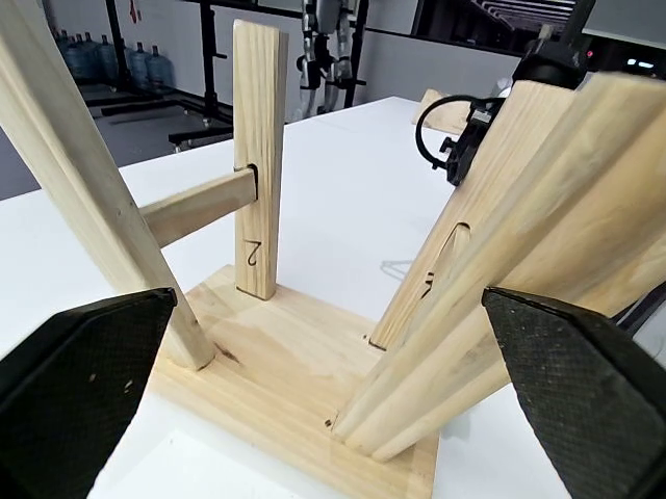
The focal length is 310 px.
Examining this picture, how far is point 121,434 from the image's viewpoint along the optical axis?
7.5 centimetres

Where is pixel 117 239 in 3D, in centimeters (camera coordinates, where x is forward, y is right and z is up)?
(14.9, -10.1, 1.5)

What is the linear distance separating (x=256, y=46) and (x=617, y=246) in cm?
20.5

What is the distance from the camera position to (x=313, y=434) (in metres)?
0.209

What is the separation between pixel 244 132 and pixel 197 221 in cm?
7.3

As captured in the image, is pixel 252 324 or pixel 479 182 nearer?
pixel 479 182

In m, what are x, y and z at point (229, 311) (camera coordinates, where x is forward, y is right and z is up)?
(0.287, -0.094, -0.036)

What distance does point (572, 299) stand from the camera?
9.6 centimetres

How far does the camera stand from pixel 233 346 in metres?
0.257

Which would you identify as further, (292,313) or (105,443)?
(292,313)

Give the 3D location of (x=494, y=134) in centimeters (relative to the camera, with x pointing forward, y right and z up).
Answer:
(18.7, 9.6, 8.1)

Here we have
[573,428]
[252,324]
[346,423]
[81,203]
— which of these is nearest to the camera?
[573,428]

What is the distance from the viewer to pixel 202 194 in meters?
0.201

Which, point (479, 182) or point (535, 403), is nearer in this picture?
point (535, 403)

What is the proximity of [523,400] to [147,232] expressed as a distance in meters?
0.172

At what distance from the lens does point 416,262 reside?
245 mm

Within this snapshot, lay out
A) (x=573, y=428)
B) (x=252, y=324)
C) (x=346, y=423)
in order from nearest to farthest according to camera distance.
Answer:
(x=573, y=428) → (x=346, y=423) → (x=252, y=324)

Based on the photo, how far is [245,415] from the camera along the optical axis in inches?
8.42

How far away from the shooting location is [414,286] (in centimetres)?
24.9

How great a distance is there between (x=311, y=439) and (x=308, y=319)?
0.110 meters

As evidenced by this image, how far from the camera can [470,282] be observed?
0.104 meters

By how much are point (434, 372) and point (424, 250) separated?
12.3 cm
